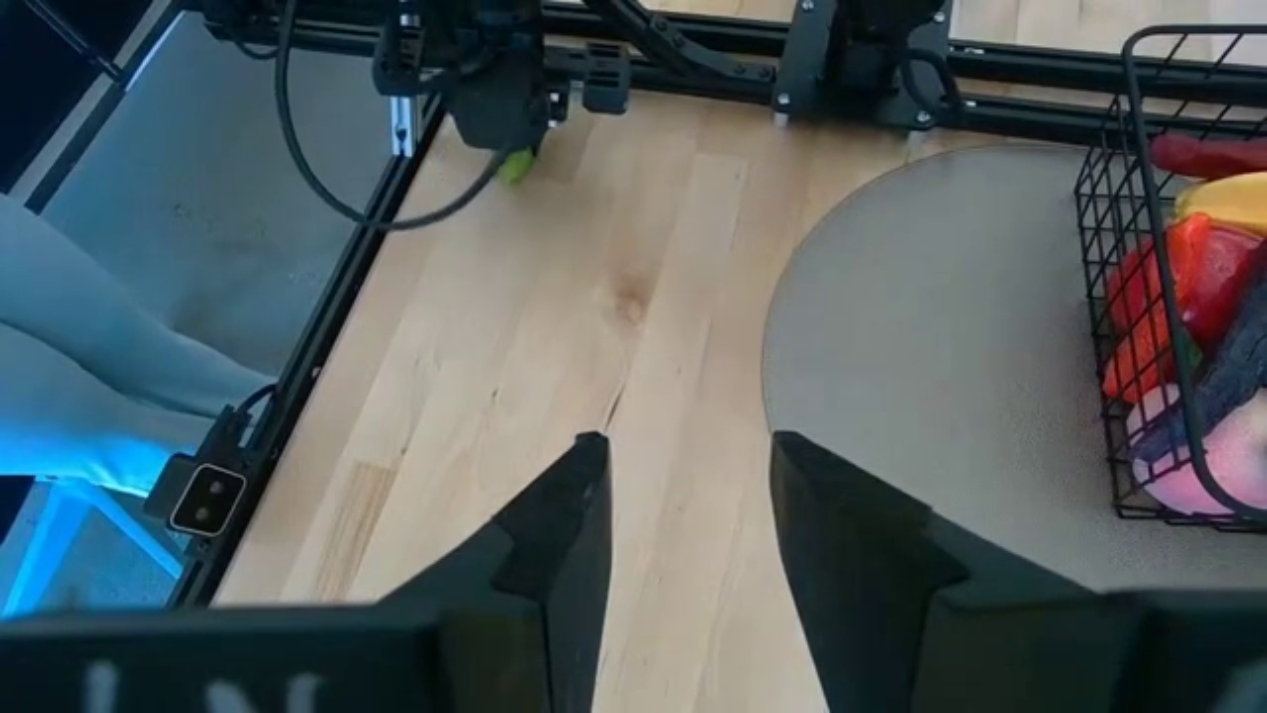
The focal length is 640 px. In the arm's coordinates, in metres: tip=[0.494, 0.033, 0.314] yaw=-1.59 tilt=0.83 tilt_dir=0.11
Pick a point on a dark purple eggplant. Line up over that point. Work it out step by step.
Dark purple eggplant: pixel (1230, 385)
Going straight down, the gripper lands at: (719, 615)
Offset right in the image: about 0.258 m
Offset up in the image: about 0.096 m
Image right, in the arm's axes = (cos(yaw), sin(yaw)) = (cos(-1.59), sin(-1.59)) = (-0.019, -1.000)
Image up, in the arm's axes = (-sin(yaw), cos(yaw)) = (1.000, -0.019)
Move = offset right * image right + offset up * image up = 0.258 * (-0.019, -1.000) + 0.096 * (1.000, -0.019) = (0.091, -0.260) m
Goal = tip + move = (0.494, 0.033) + (0.091, -0.260) = (0.585, -0.227) m
Length of the move = sqrt(0.091^2 + (-0.260)^2) = 0.275 m
Lined up to begin with (within 0.02 m)? 0.275 >= 0.02, so no
